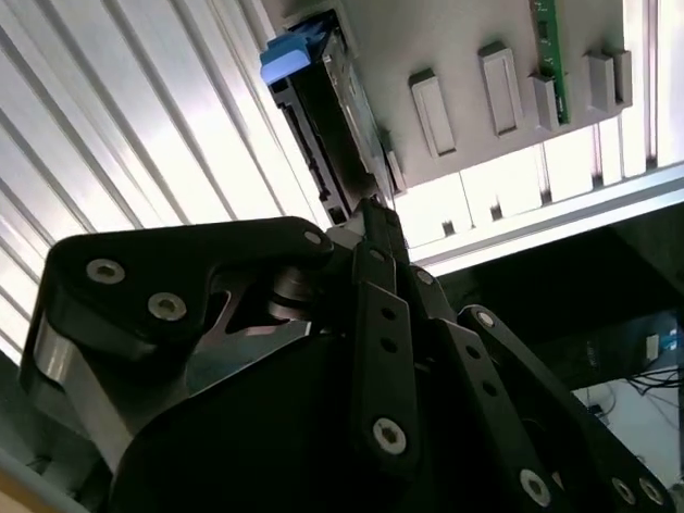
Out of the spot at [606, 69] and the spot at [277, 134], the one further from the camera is the spot at [277, 134].
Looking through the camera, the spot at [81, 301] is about 2.7 inches away.
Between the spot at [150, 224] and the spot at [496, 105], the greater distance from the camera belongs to the spot at [150, 224].
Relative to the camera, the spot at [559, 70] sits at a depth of 10.2 inches.
